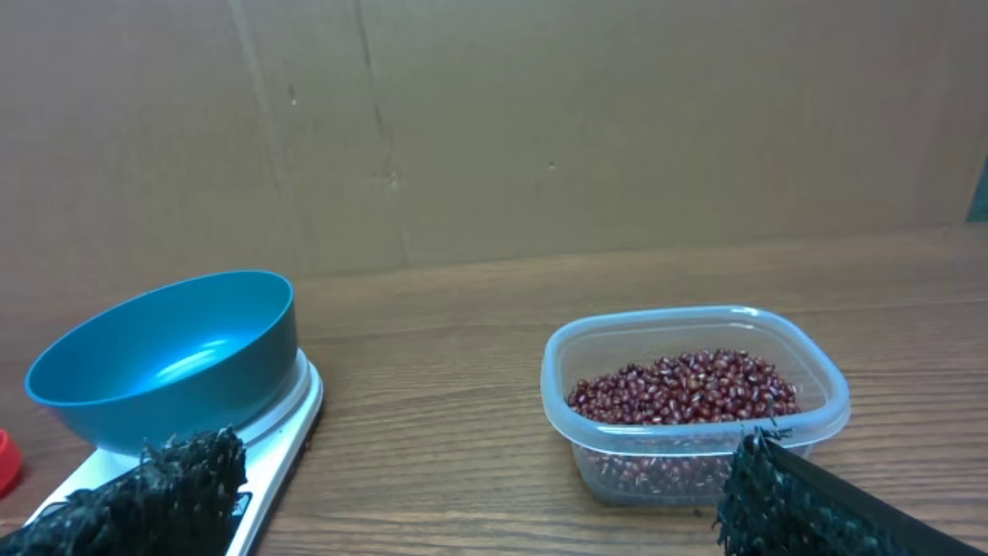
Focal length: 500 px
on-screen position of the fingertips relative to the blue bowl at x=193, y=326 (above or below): Below.
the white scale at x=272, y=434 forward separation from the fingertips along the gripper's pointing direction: 0.201 m.
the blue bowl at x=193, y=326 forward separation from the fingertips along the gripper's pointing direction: 0.293 m.
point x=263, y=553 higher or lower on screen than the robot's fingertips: Lower.
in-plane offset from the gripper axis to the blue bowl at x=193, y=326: Left 0.253 m, down 0.143 m.
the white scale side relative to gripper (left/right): Left.
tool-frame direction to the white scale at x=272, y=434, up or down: Down.
